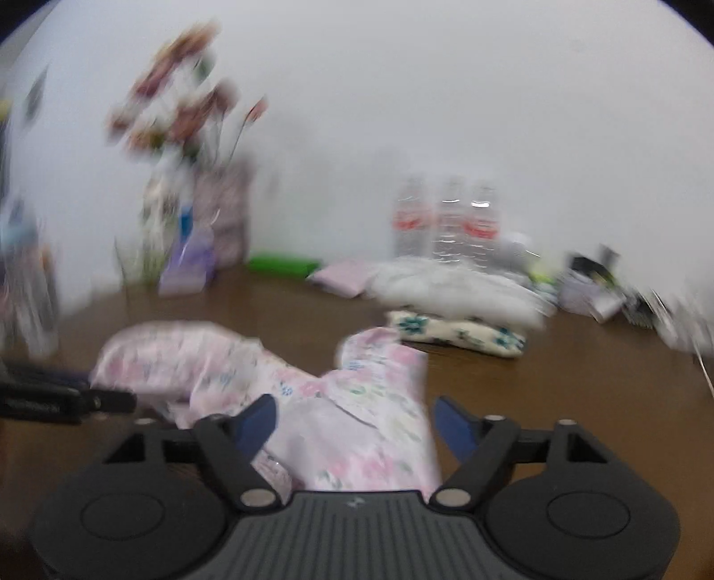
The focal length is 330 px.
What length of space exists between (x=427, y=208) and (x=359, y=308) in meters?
0.285

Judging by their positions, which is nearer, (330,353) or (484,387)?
(484,387)

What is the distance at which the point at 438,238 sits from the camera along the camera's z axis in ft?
2.029

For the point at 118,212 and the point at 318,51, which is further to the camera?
the point at 118,212

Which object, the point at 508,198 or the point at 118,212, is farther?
the point at 118,212

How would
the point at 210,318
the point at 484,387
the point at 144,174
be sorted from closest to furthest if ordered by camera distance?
1. the point at 484,387
2. the point at 210,318
3. the point at 144,174

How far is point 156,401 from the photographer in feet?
0.770

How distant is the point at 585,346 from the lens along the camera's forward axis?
36.8cm

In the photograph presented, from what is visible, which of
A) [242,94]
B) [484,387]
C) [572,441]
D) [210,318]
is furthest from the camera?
[242,94]

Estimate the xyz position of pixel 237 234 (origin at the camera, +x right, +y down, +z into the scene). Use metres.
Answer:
(-0.301, -0.219, 0.765)

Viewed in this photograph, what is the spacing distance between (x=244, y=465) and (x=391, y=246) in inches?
25.68

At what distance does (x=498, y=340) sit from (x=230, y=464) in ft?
1.142

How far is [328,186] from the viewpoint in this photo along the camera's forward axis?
67.3 centimetres

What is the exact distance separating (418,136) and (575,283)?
1.389 feet

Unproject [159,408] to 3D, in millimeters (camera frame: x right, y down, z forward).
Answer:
(-169, 73, 238)

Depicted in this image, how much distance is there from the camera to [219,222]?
69.2 cm

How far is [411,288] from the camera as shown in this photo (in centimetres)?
37.8

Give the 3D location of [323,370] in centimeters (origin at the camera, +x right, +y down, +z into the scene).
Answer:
(-3.5, 4.8, 32.7)

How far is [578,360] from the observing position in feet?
1.112

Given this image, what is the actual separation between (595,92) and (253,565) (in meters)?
0.795

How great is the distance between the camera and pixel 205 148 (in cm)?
61.4

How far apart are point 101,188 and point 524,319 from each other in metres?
1.343

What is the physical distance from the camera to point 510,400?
279mm
